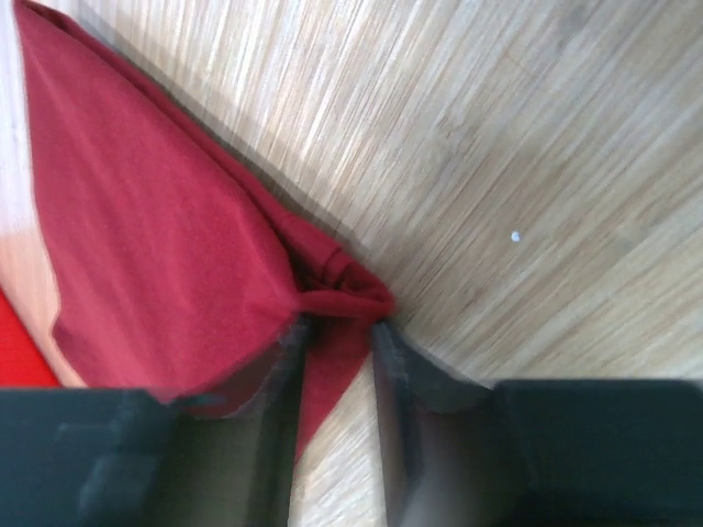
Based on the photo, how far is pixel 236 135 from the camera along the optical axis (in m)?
0.167

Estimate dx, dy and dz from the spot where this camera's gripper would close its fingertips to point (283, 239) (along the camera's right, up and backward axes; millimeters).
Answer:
(-21, 27, -1)

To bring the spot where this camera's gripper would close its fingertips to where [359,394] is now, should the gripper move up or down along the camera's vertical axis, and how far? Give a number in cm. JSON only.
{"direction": "down", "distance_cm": 3.4}

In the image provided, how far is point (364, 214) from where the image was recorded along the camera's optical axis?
0.467 feet

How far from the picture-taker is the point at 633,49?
0.285 ft

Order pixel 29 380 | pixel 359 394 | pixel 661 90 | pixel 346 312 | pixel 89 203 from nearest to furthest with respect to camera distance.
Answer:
pixel 661 90
pixel 346 312
pixel 359 394
pixel 89 203
pixel 29 380

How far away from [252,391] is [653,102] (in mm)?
99

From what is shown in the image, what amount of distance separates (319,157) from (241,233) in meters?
0.039

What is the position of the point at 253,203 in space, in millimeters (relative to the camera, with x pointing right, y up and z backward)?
(-35, 22, -154)

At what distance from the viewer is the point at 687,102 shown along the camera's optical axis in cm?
8.5

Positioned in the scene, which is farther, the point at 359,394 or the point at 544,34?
the point at 359,394

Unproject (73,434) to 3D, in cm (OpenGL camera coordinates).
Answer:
(-2.1, -1.2, -3.2)

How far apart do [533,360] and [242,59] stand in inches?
5.47

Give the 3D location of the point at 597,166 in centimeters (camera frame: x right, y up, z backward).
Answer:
(5.6, 2.3, -9.8)

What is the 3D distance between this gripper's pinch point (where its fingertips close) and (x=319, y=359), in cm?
1.8

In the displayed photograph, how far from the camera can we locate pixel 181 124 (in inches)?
6.65

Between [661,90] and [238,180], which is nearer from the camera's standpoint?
[661,90]

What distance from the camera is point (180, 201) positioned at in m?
0.169

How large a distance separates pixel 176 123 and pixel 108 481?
0.537 ft

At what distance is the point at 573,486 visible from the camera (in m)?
0.030

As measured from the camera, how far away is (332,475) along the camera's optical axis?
0.205m

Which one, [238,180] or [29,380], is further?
[29,380]

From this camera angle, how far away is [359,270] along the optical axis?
0.477 ft

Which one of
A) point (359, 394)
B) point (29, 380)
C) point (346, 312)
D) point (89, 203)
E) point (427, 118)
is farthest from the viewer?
point (29, 380)

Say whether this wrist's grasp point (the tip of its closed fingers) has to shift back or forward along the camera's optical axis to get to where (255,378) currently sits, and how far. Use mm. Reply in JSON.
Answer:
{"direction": "back", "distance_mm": 62}

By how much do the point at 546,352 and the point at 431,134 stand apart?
69 mm

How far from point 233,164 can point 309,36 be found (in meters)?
0.054
